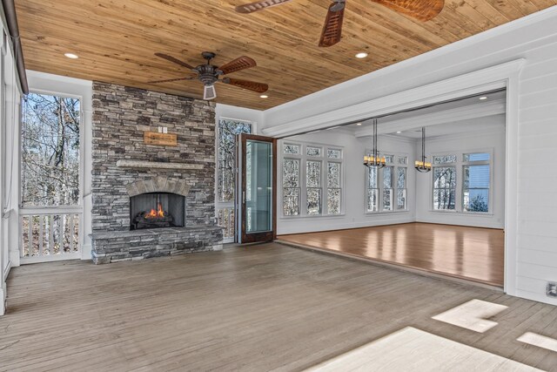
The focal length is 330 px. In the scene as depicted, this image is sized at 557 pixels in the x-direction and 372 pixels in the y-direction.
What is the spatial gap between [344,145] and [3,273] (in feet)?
27.3

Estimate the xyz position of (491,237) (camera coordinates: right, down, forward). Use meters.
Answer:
(5.31, 1.28, 8.32)

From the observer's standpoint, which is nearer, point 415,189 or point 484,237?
point 484,237

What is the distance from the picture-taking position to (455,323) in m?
2.99

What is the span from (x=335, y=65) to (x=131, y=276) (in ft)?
13.8

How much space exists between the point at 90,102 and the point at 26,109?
0.93 metres

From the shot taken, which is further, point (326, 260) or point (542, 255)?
point (326, 260)

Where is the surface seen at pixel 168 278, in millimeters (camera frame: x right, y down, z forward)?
(-1492, 1250, 4520)

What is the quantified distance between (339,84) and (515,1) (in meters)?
2.86

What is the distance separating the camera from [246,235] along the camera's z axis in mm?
7258

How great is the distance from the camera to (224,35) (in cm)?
406

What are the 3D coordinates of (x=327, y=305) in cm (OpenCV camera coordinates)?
(51, 124, 347)

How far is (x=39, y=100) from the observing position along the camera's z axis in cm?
555

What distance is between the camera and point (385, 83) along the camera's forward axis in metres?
5.09

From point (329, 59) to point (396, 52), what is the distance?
0.90 m

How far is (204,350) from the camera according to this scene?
8.20ft

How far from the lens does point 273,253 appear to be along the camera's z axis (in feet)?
20.7

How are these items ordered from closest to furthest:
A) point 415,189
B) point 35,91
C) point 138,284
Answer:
point 138,284, point 35,91, point 415,189

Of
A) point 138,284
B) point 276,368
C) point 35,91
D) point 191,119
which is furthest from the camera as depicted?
point 191,119

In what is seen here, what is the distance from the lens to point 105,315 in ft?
10.4

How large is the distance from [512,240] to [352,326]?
7.24ft

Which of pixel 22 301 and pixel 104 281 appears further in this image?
pixel 104 281

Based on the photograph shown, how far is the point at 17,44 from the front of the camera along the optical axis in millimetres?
3717
